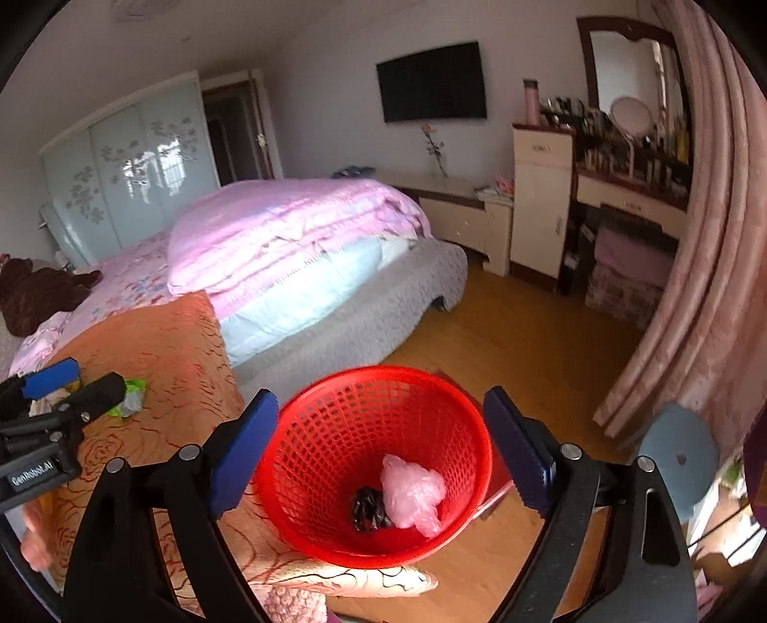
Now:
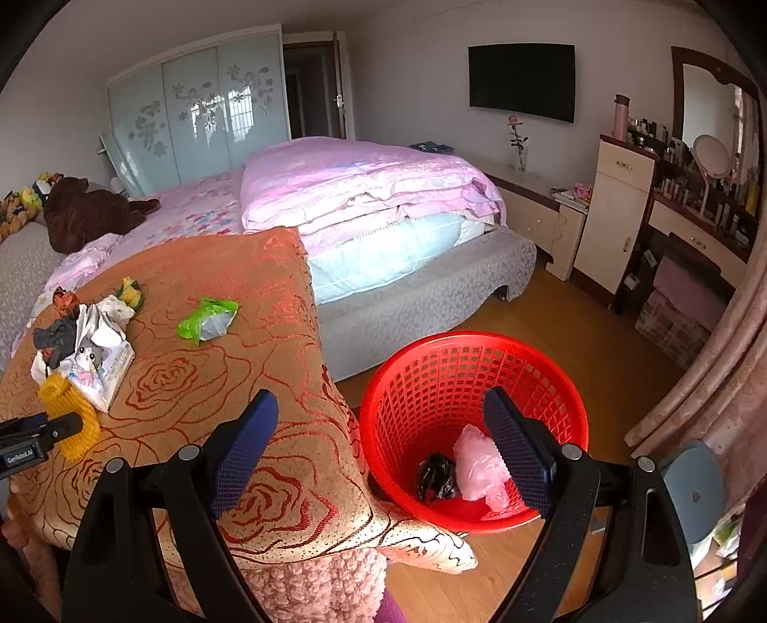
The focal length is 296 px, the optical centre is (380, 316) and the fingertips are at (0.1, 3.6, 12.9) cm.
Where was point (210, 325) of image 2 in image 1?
[129, 402]
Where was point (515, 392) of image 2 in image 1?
[423, 418]
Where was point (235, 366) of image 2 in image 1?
[148, 437]
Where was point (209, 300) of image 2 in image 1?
[127, 379]
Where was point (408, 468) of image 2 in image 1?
[343, 504]
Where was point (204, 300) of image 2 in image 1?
[125, 379]
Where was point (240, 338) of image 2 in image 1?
[152, 411]
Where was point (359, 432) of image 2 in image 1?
[255, 487]
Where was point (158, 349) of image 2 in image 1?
[96, 428]
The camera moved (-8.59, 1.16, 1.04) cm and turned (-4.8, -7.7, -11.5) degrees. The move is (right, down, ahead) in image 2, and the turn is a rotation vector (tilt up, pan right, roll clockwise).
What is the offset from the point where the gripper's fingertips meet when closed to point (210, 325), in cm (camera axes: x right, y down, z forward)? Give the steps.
In image 1: (129, 402)
Lens distortion: too large to triangulate
Estimated depth ≈ 23.7 cm
Right of the camera ≈ -15.5 cm
Down from the camera ≈ 0.8 cm
Offset = (right, down, depth) − fingertips = (-15.5, 0.8, 23.7) − (0.1, 3.6, 12.9) = (-15.6, -2.8, 10.8) cm
If I closed now, would that point be between the fingertips? no
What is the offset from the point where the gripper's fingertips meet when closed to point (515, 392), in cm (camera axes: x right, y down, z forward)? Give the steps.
In image 1: (423, 418)
Lens distortion: too large to triangulate
Estimated depth ≈ 30.8 cm
Right of the camera ≈ 15.5 cm
Down from the camera ≈ 8.8 cm
Offset = (right, down, depth) − fingertips = (15.5, 8.8, 30.8) − (0.1, 3.6, 12.9) = (15.4, 5.2, 17.9) cm
If I closed now, would that point be between the fingertips? no
